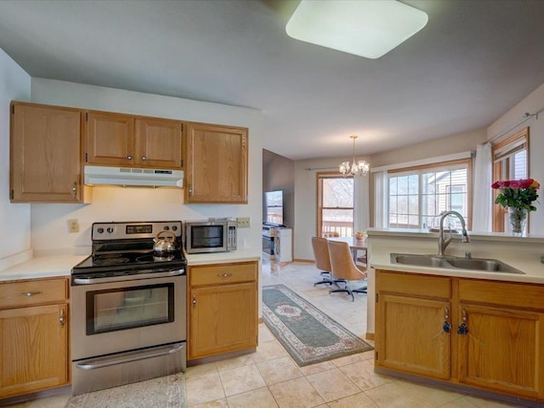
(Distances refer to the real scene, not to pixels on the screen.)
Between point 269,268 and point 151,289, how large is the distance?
377cm

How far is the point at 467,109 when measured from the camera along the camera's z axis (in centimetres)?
304

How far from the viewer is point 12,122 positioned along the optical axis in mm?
2051

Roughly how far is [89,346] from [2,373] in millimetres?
492

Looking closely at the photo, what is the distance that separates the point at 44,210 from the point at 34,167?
0.45m

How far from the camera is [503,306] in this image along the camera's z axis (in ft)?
5.93

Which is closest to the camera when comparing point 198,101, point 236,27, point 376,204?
point 236,27

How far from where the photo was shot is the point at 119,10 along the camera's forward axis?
1.51m

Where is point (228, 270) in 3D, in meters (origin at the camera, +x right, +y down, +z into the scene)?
(-0.37, 0.57, 2.34)

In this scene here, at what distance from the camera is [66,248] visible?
7.92 feet

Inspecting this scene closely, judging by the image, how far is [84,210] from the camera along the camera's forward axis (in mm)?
2479

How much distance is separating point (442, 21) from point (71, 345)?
3138 millimetres

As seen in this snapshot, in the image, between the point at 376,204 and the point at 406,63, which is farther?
the point at 376,204

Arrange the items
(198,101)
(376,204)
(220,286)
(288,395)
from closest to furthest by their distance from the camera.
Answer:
(288,395), (220,286), (198,101), (376,204)

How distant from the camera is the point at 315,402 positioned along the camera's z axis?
1881 mm

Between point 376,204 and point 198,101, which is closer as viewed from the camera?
point 198,101

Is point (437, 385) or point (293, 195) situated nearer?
point (437, 385)

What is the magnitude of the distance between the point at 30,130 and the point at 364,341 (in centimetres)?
340

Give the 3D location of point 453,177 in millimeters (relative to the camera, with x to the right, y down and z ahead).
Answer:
(2897, -428, 4337)

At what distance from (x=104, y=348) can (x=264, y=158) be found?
6.58 metres

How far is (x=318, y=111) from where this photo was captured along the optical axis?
3128 millimetres

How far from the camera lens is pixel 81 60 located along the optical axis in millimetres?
2061

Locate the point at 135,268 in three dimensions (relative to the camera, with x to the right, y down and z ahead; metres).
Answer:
(-1.02, 0.48, 2.06)
